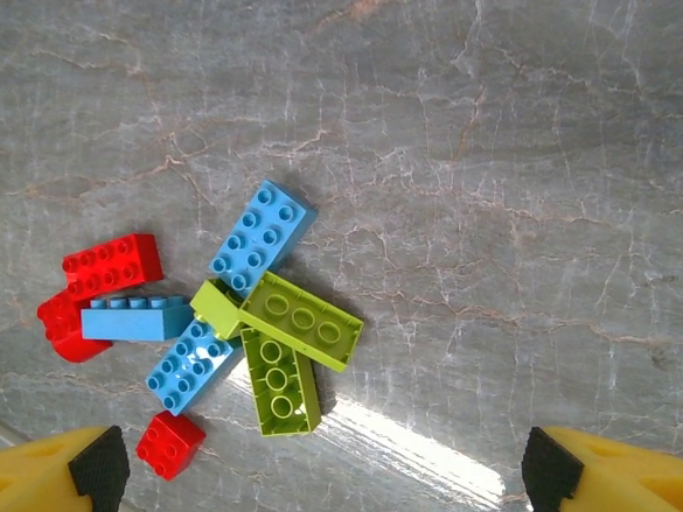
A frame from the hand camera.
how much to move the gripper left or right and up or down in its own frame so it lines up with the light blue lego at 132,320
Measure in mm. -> left 116mm, down 73mm
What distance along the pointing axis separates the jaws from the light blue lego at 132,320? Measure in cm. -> roughly 17.0cm
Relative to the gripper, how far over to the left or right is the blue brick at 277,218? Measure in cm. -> left 2.5cm
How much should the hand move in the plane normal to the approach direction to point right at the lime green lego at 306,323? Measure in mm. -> left 9mm, down 61mm
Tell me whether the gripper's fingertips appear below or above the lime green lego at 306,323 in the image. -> below
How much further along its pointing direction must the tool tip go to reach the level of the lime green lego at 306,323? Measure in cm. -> roughly 14.7cm
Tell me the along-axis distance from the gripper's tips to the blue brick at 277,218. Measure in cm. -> roughly 17.3cm
